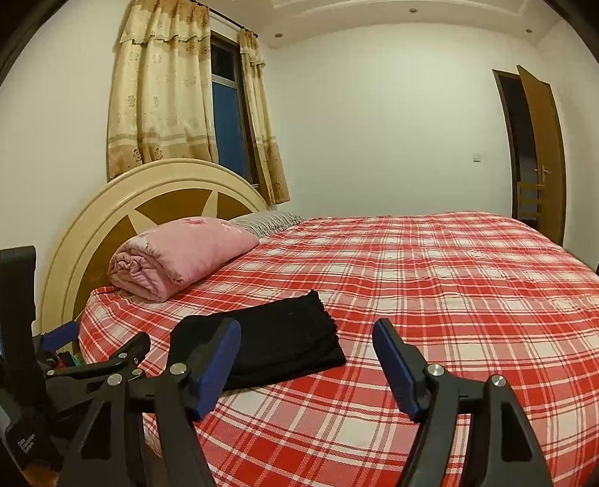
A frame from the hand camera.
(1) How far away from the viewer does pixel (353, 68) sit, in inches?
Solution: 76 in.
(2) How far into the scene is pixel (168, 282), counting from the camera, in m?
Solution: 0.66 m.
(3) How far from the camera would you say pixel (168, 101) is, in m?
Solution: 1.09 m.
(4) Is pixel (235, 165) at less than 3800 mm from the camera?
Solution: Yes.
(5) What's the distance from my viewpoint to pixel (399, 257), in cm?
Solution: 77 cm.
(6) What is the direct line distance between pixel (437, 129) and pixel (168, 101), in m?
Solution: 2.30 m.
